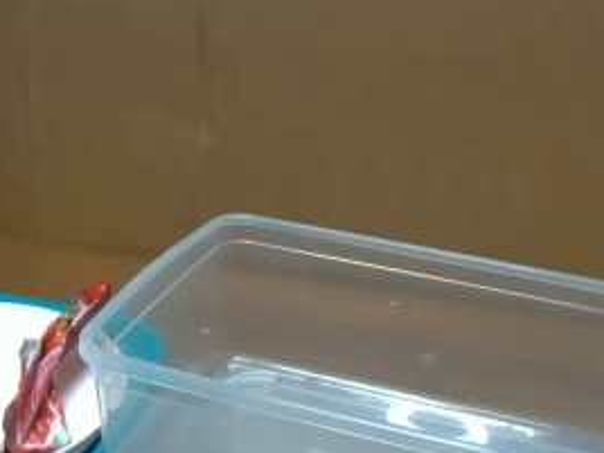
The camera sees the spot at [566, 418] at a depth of 17 inches.
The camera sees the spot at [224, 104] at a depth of 24 inches.
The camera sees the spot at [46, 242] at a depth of 26 inches.
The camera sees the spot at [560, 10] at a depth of 21 inches.
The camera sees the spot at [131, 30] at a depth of 23 inches.
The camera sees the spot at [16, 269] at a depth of 24 inches.
